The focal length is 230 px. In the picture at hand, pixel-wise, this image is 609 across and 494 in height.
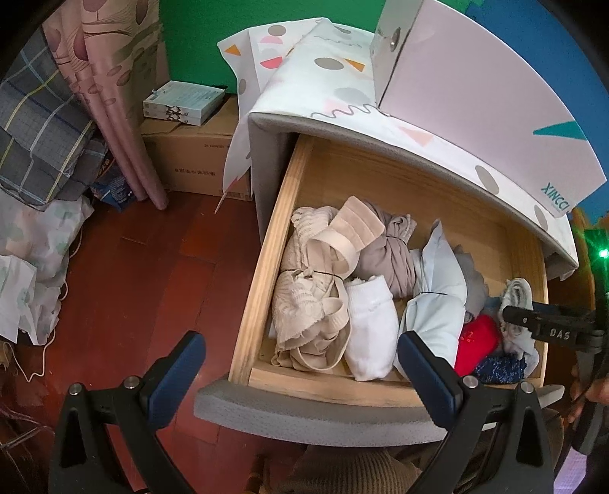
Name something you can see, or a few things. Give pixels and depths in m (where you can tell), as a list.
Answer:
- white roll [369,330]: 0.202 m
- curtain [113,95]
- wooden drawer [263,266]: 0.181 m
- pink shoe box [475,106]
- light blue roll [437,304]: 0.194 m

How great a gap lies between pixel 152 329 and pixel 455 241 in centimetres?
69.1

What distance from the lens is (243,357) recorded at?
156mm

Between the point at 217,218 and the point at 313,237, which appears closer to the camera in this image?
the point at 313,237

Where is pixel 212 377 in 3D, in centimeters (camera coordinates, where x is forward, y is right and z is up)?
(49.3, -21.3, -28.3)

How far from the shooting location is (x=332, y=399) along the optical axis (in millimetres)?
153

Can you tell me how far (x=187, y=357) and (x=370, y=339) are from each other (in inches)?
6.49

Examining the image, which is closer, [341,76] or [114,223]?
[341,76]

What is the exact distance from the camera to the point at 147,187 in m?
0.490

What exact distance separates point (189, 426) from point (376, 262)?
602 millimetres

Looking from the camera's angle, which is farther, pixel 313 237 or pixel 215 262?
pixel 215 262

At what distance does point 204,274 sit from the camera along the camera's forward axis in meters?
0.575

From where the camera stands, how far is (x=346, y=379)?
193mm

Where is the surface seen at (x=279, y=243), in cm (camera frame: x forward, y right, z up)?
(19.0, -1.7, 1.4)

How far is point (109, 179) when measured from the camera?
0.496 m

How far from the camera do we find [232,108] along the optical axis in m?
0.487

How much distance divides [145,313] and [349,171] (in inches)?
23.33

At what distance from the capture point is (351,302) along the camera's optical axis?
20.9 cm
